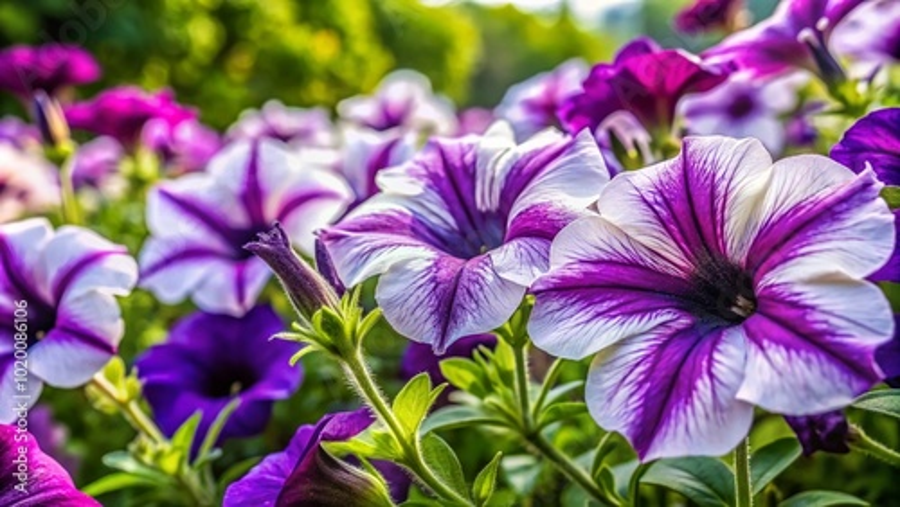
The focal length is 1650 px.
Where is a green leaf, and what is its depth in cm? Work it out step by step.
Pixel: (117, 482)
Endpoints: (81, 489), (159, 482)
Apparent size = √((159 - 81)² + (489 - 482)²) = 78 px
Actual size ≈ 2.2 cm
Depth = focal length · actual size / apparent size = 1650 · 2.2 / 78 = 46.5 cm
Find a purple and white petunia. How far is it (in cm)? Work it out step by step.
Pixel: (720, 295)
Endpoints: (551, 353), (893, 231)
Apparent size = √((893 - 551)² + (353 - 231)²) = 363 px
Actual size ≈ 7.4 cm
Depth = focal length · actual size / apparent size = 1650 · 7.4 / 363 = 33.6 cm
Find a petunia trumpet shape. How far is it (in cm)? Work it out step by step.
Pixel: (465, 229)
Endpoints: (346, 283), (594, 146)
Apparent size = √((594 - 346)² + (283 - 146)²) = 283 px
Actual size ≈ 6.6 cm
Depth = focal length · actual size / apparent size = 1650 · 6.6 / 283 = 38.5 cm
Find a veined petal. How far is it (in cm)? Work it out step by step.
Pixel: (692, 200)
Endpoints: (609, 220), (765, 175)
Apparent size = √((765 - 609)² + (220 - 175)²) = 162 px
Actual size ≈ 3.5 cm
Depth = focal length · actual size / apparent size = 1650 · 3.5 / 162 = 35.6 cm
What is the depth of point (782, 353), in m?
0.314
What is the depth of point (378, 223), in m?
0.391
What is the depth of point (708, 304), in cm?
35.0
